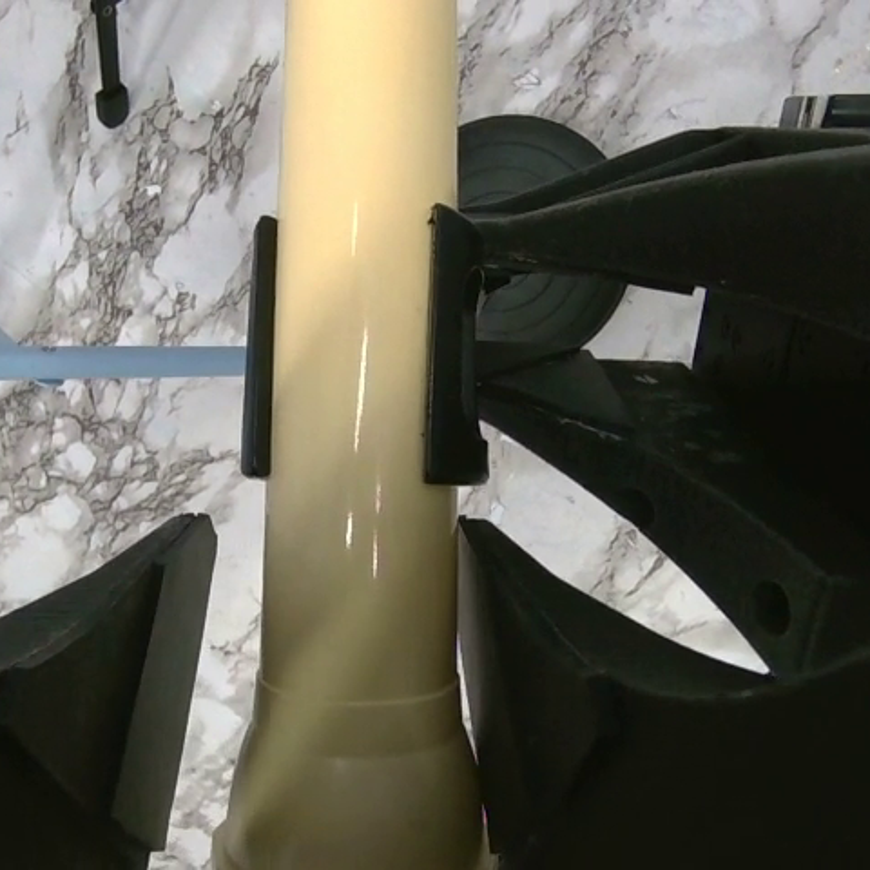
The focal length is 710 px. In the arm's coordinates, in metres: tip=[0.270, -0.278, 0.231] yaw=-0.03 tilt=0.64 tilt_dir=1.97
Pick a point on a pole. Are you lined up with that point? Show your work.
Pole: at (354, 769)
Spot straight below the gripper: (330, 533)
Gap right in the image ≈ 0.021 m
Gap up in the image ≈ -0.016 m
Image right, in the arm's axes = (cos(yaw), sin(yaw)) = (cos(-0.03), sin(-0.03)) = (1.000, -0.030)
Image up, in the arm's axes = (-sin(yaw), cos(yaw)) = (0.030, 1.000)
Move = gap right × image right + gap up × image up = 0.021 × (1.000, -0.030) + (-0.016) × (0.030, 1.000) = (0.021, -0.017) m
Goal = tip + move = (0.270, -0.278) + (0.021, -0.017) = (0.291, -0.295) m
Length of the move = √(0.021² + (-0.017)²) = 0.027 m
Lined up (within 0.02 m)? 0.027 ≥ 0.02, so no
